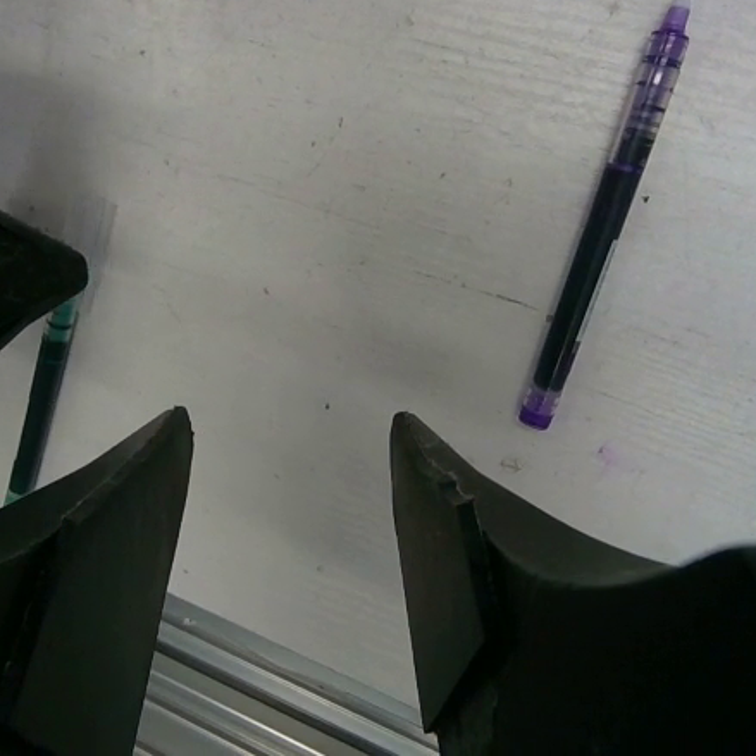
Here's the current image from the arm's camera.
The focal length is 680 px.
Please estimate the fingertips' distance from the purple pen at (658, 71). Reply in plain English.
From the fingertips, the distance to the purple pen comes to 127 mm.
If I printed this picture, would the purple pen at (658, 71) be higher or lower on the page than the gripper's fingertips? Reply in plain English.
The purple pen at (658, 71) is higher in the picture.
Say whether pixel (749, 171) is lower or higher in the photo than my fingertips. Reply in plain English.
In the photo, pixel (749, 171) appears higher than the fingertips.
